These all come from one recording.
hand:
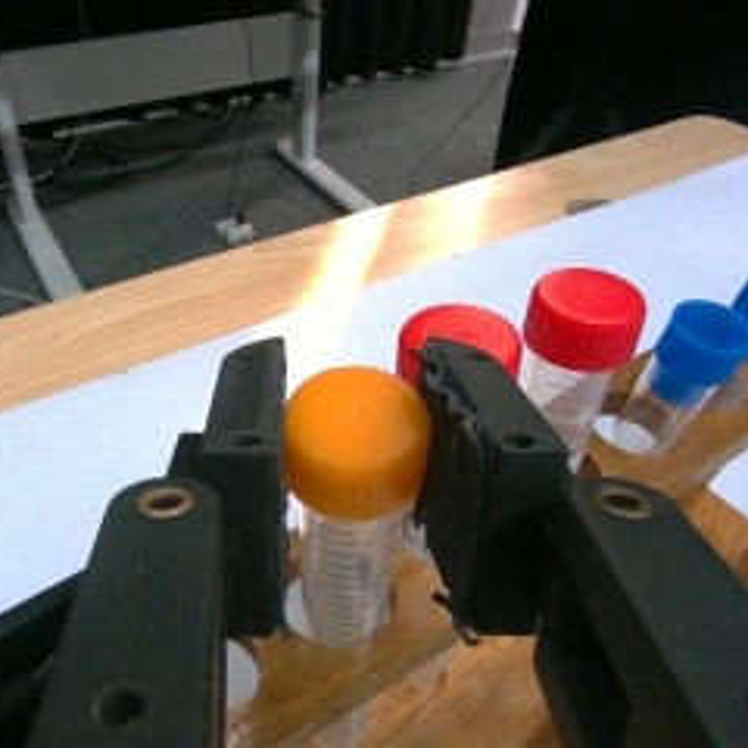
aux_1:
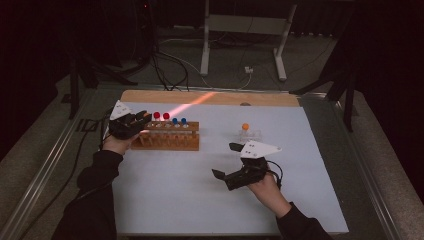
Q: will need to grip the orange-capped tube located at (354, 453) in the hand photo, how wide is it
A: The orange-capped tube located at (354, 453) in the hand photo: about 0.015 metres.
